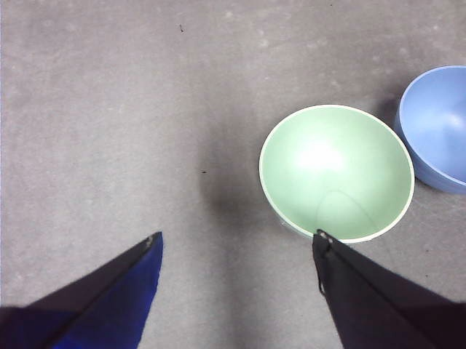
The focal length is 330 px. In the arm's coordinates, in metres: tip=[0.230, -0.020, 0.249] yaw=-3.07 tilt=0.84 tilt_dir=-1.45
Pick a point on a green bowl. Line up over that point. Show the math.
Green bowl: pixel (337, 171)
Where the gripper would land: (253, 307)
Error right in the image ~ 0.105 m
Error up in the image ~ 0.150 m
Image right, in the arm's axes = (cos(yaw), sin(yaw)) = (cos(-3.07), sin(-3.07)) = (-0.997, -0.072)
Image up, in the arm's axes = (-sin(yaw), cos(yaw)) = (0.072, -0.997)
Move = error right * image right + error up * image up = 0.105 * (-0.997, -0.072) + 0.150 * (0.072, -0.997) = (-0.094, -0.157) m
New position = tip + move = (0.230, -0.020) + (-0.094, -0.157) = (0.136, -0.177) m
Distance to move = sqrt((-0.094)**2 + (-0.157)**2) = 0.183 m
Lined up before moving (within 0.02 m)? 0.183 >= 0.02, so no
